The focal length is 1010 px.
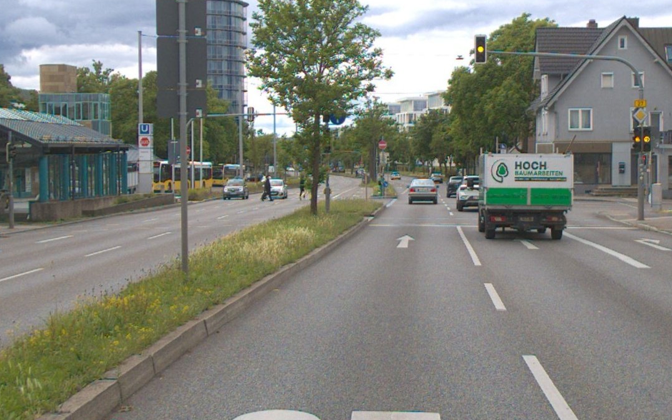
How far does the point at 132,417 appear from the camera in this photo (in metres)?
6.60

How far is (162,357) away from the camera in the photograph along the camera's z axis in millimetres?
7971

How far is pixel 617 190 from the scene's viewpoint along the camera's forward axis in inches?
2718

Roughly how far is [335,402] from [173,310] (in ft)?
10.3

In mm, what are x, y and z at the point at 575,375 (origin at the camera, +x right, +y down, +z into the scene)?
(1894, 1248, 7916)

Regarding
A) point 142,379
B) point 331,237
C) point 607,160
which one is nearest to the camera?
point 142,379

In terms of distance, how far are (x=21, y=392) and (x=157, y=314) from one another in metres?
3.07

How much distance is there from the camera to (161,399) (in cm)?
708

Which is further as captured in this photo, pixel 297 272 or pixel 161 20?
pixel 297 272

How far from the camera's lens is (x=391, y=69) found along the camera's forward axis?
3052 centimetres

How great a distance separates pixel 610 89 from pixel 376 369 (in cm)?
6563

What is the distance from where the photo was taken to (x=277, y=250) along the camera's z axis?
16557 mm

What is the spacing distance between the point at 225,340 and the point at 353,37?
22.8 metres

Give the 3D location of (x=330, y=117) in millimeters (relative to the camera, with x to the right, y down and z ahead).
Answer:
(-216, -3121, 35808)

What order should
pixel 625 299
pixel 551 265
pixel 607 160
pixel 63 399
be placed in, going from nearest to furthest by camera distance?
pixel 63 399, pixel 625 299, pixel 551 265, pixel 607 160

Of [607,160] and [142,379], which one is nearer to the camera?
[142,379]

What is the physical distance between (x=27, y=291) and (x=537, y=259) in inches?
368

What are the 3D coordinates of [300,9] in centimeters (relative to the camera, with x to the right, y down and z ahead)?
(-106, -567, 2987)

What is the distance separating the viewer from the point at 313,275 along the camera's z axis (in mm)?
15901

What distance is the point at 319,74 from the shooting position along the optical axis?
29800 mm

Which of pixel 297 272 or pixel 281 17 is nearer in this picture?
pixel 297 272

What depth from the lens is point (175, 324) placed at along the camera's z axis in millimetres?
9121

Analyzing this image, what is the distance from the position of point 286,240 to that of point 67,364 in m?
11.4
